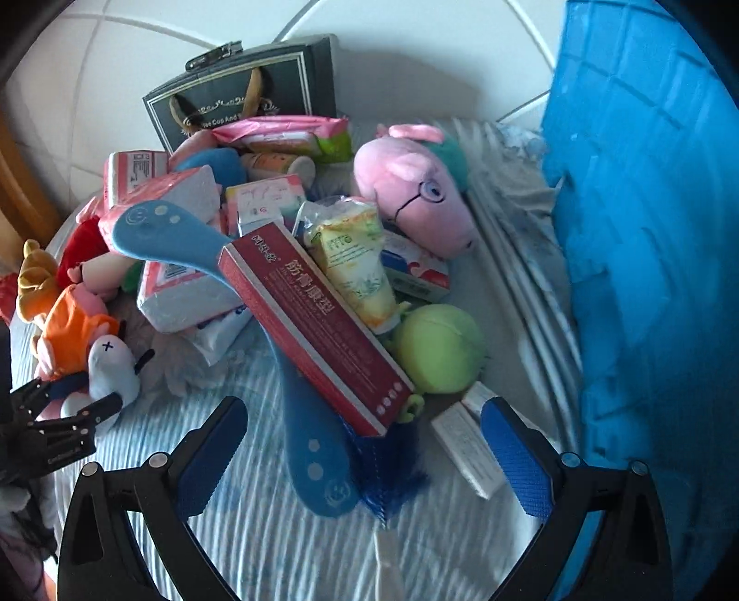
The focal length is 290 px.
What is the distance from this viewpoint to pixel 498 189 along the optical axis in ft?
0.95

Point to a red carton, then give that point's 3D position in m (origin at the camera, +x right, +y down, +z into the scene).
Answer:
(314,318), at (-0.028, 0.002, 0.158)

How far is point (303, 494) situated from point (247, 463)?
74mm

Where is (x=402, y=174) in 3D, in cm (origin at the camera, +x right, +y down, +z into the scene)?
(2.9, -10.6, 19.4)

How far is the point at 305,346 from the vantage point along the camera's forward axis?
0.15 meters

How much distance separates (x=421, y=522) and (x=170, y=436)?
21.7 centimetres

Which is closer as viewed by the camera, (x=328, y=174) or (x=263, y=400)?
(x=263, y=400)

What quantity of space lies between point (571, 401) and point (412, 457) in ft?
0.46

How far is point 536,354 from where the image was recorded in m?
0.20

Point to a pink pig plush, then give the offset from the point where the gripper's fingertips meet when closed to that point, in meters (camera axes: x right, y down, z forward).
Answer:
(415,194), offset (0.038, -0.128, 0.071)

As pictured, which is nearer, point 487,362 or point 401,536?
point 401,536

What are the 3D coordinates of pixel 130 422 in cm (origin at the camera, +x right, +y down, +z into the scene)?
(-23.0, 10.5, 19.5)

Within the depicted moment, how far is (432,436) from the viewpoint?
18.7 centimetres

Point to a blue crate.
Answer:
(647, 230)

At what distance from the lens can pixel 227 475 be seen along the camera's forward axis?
0.18m

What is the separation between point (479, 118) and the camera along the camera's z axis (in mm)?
430

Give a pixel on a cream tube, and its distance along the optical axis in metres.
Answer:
(360, 273), 0.161 metres

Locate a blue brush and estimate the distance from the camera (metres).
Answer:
[319,444], 0.157 metres

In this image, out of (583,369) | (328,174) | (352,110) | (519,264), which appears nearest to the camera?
(583,369)

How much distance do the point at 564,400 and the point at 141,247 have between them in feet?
1.08

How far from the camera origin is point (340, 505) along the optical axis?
0.480 feet

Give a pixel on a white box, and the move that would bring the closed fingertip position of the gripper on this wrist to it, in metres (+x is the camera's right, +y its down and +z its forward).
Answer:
(467,448), offset (0.070, 0.054, 0.042)

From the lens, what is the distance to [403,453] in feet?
0.58
